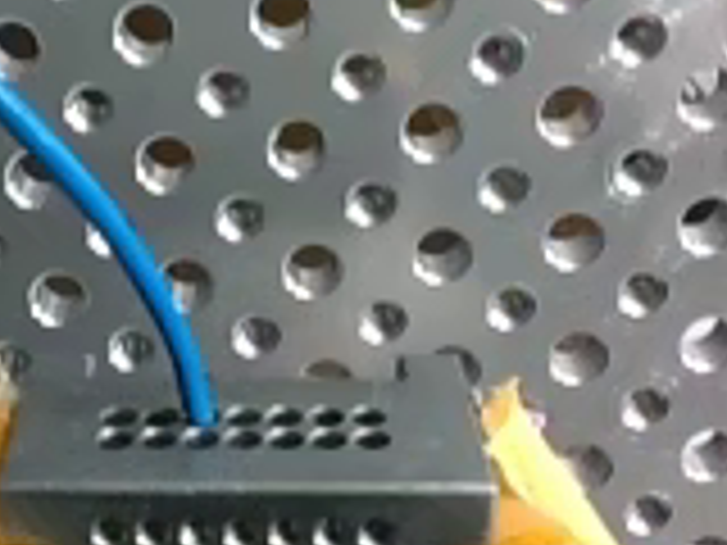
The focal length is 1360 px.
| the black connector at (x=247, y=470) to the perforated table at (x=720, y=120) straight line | 119 mm |
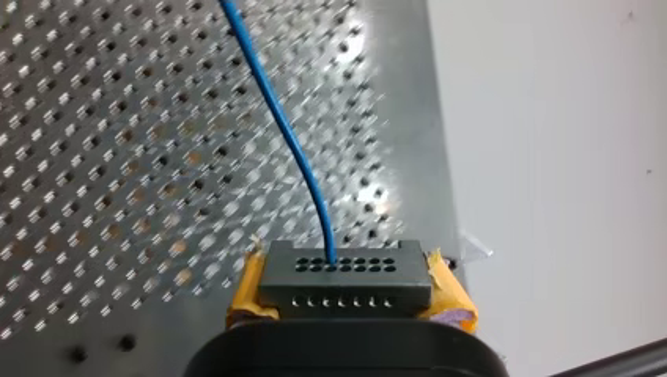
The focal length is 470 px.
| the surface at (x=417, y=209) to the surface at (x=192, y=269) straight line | 173 mm |
